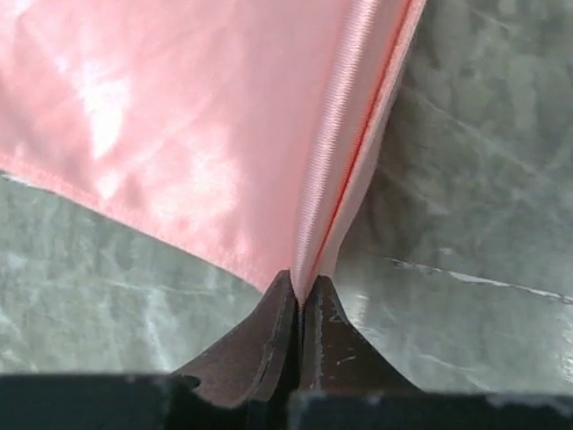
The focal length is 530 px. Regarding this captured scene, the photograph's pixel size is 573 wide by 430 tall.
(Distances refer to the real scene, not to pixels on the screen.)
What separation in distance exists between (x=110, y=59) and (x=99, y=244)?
79 mm

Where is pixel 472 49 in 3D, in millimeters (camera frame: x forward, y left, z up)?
(181, -65, 58)

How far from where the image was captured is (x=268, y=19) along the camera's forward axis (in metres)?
0.204

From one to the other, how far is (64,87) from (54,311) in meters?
0.100

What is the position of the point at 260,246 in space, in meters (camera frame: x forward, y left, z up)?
(0.213, 0.010, -0.012)

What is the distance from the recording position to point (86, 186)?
23.7 cm

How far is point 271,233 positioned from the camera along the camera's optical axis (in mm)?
211

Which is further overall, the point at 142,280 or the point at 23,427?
the point at 142,280

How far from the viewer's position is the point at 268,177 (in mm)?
209

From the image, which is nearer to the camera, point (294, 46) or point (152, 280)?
point (294, 46)

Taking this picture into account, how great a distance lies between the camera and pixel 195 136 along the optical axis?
0.717ft

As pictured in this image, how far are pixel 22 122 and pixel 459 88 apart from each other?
0.184 m

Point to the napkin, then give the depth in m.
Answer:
(170, 86), 0.220 m

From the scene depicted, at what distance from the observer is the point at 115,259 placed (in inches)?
9.31

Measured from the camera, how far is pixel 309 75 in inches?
7.86

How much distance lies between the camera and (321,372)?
0.080 m

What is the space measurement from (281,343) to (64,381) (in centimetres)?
6.1

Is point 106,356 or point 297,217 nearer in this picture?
point 297,217
